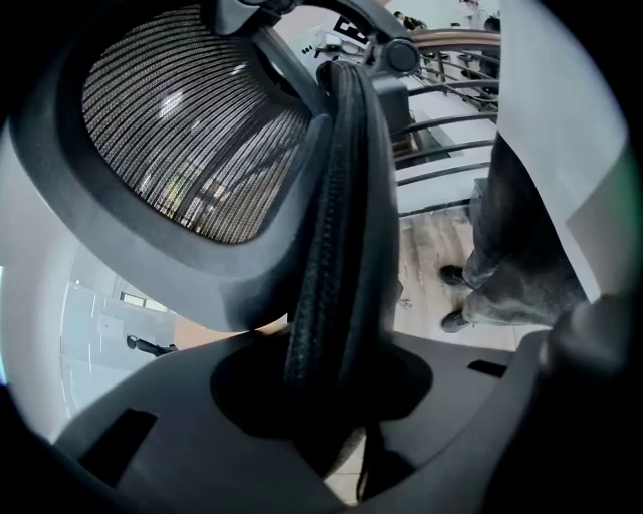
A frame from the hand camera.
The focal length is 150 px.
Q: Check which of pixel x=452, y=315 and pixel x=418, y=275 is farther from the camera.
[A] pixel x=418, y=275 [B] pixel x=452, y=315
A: A
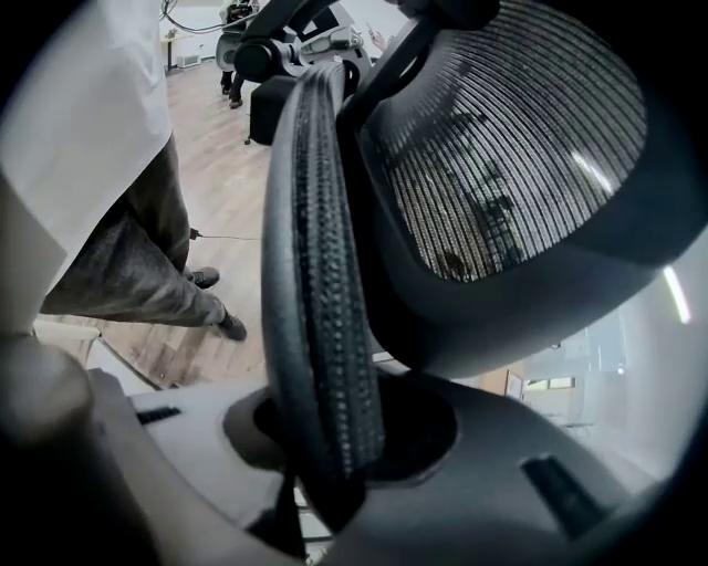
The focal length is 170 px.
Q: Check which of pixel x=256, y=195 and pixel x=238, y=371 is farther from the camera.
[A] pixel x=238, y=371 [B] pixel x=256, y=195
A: B
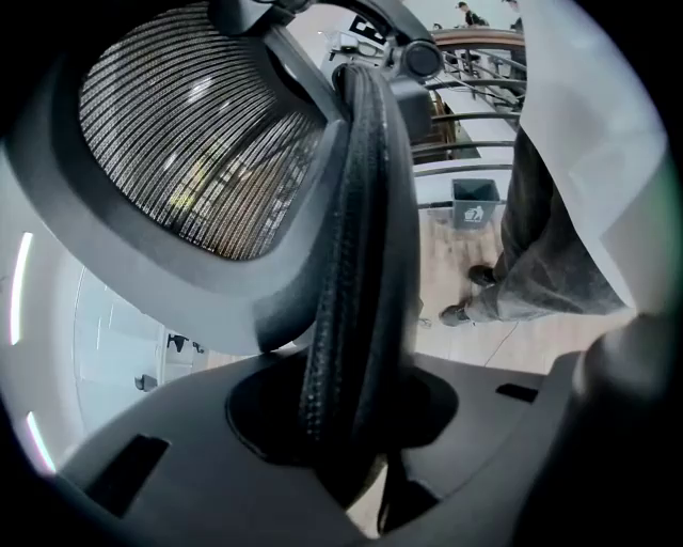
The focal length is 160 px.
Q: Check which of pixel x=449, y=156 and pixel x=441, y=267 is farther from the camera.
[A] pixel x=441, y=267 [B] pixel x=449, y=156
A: B
